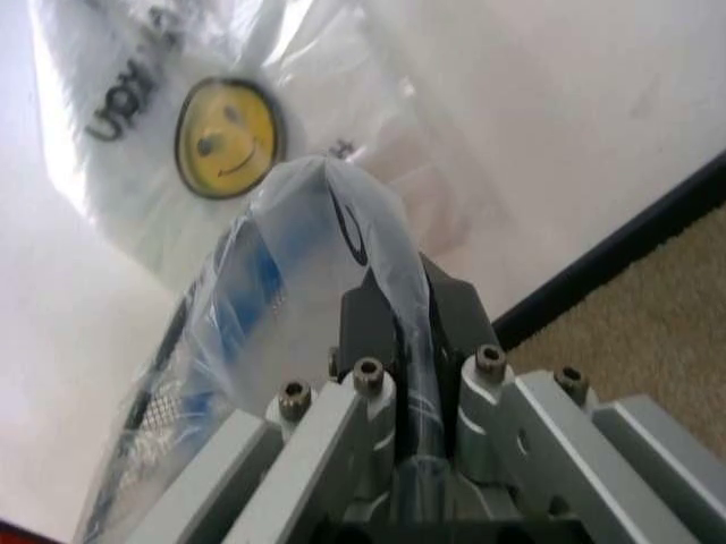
> Which has the larger depth value, point (634, 334) or point (100, 168)?
Point (634, 334)
> So how far away from us is point (661, 96) in this picture?
371 millimeters
> What depth would a depth sensor at the camera report for point (135, 200)?
371 millimeters
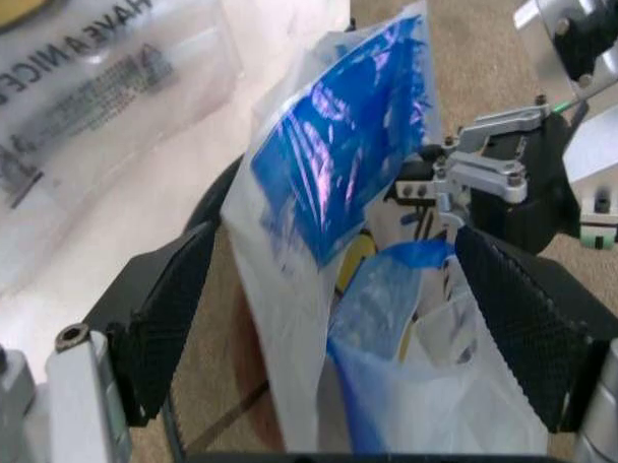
> Which has the larger depth value, point (91, 262) or point (29, 238)?
Point (91, 262)
> So how far away from us is point (211, 97) in this picture?
410 millimeters
> What depth would a depth sensor at the camera report for point (512, 162)?
165 millimeters
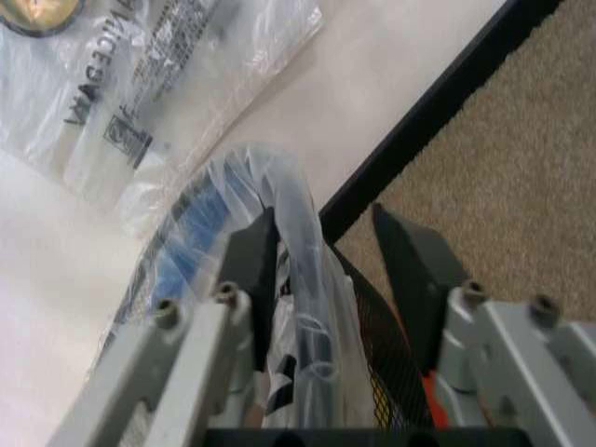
> Which has the larger depth value, point (91, 297) or point (484, 146)?
Point (91, 297)
> So how far away from us is point (192, 148) in this picture?
356 millimeters
> What depth would a depth sensor at the camera report for point (153, 180)?
364 millimeters
